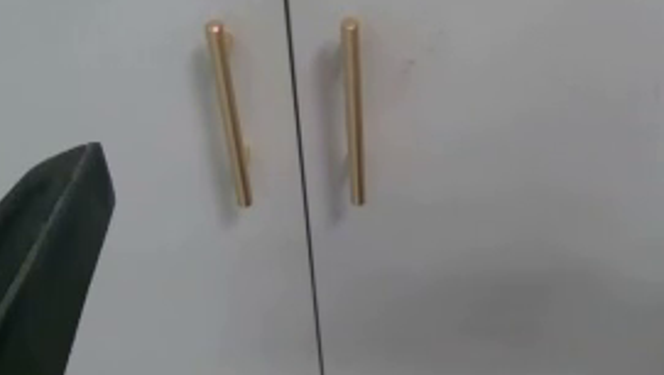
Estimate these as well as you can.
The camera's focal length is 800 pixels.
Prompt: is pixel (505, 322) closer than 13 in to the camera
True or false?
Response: false

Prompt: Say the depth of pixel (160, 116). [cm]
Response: 52.3

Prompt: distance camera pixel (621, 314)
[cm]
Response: 67.6

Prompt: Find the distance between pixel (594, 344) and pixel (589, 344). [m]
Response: 0.004

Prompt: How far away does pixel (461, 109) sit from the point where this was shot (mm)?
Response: 521

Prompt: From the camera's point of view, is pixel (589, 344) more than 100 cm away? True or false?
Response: false

